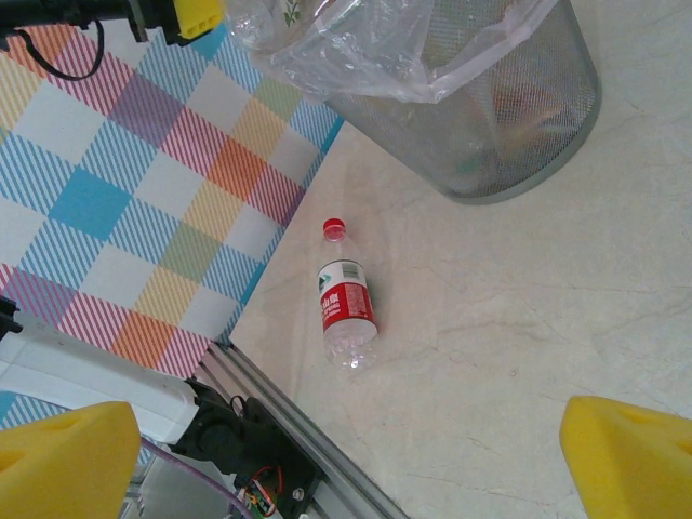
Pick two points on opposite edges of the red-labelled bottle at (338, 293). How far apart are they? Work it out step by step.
Real span ≈ 5.7 cm
Edge pixels: (320, 296), (366, 290)
Apparent span = √((366 - 320)² + (296 - 290)²) = 46 px
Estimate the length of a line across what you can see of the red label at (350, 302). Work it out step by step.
Real span ≈ 5.7 cm
Edge pixels: (322, 307), (369, 300)
Apparent span = √((369 - 322)² + (307 - 300)²) = 48 px
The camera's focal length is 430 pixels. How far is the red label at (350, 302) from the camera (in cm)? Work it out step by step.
Distance = focal length × real span / apparent span = 430 × 5.7 / 48 = 51.1 cm
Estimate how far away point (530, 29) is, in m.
0.316
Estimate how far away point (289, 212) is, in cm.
86.3
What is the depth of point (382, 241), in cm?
59.0
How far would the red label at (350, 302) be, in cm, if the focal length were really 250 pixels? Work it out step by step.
Distance = focal length × real span / apparent span = 250 × 5.7 / 48 = 29.7 cm
